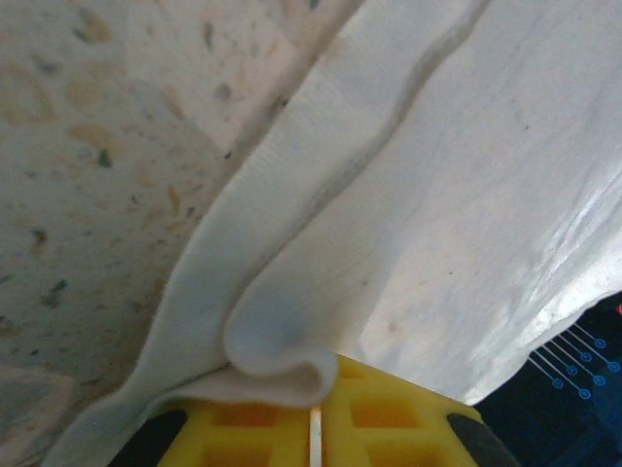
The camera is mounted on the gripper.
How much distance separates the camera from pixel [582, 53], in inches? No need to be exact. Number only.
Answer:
3
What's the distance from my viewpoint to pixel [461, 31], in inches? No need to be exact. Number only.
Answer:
2
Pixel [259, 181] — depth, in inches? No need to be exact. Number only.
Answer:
2
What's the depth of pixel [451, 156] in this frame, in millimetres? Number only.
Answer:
77
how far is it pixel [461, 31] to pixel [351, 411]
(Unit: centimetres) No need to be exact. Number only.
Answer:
6
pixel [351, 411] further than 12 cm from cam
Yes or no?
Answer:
no
